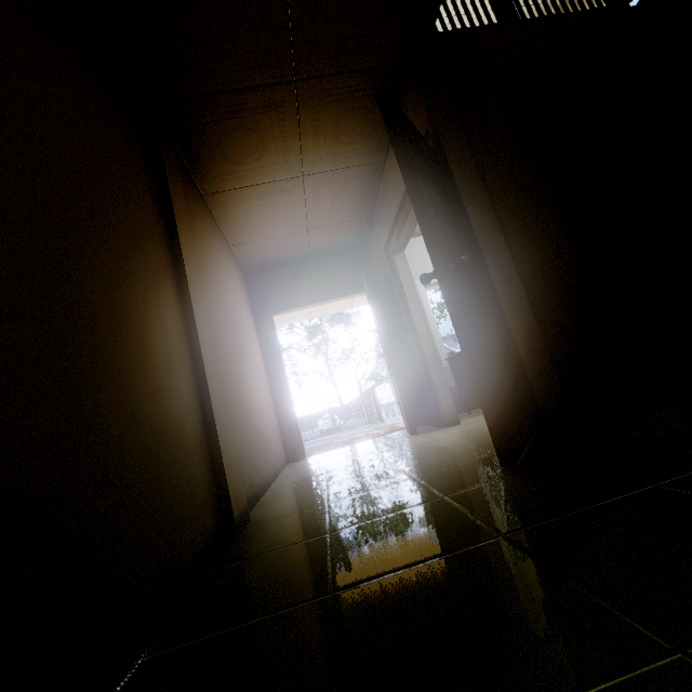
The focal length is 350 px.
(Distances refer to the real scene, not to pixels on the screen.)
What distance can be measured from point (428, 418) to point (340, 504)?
2.82 meters

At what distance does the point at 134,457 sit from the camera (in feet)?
3.55

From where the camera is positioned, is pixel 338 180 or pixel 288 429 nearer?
pixel 338 180

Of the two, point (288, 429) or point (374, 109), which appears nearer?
point (374, 109)

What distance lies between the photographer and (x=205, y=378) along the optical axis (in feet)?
6.10

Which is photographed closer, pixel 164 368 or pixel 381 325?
pixel 164 368

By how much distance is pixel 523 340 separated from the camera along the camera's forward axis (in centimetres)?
215

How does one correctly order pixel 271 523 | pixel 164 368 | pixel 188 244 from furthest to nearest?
pixel 188 244 > pixel 271 523 > pixel 164 368

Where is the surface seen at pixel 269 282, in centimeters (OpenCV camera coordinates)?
(-114, -95, 519)

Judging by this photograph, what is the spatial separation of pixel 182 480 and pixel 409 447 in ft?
7.24

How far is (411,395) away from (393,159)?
3.01 m

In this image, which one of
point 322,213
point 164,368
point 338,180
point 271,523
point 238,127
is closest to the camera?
point 164,368

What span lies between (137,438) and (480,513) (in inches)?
46.4

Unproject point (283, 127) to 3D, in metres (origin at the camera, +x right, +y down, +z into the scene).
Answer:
(-0.51, -1.80, 2.84)

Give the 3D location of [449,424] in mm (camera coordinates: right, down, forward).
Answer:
(1130, 858, 3785)

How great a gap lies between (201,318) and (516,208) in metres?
2.20

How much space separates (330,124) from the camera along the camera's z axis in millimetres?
2941

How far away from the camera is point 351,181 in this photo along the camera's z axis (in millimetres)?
3738

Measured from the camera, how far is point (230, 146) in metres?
2.88

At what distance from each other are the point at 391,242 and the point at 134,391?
345 centimetres

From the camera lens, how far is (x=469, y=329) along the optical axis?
1.69 m

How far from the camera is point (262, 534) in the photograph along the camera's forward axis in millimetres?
1665

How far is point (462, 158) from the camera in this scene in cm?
240
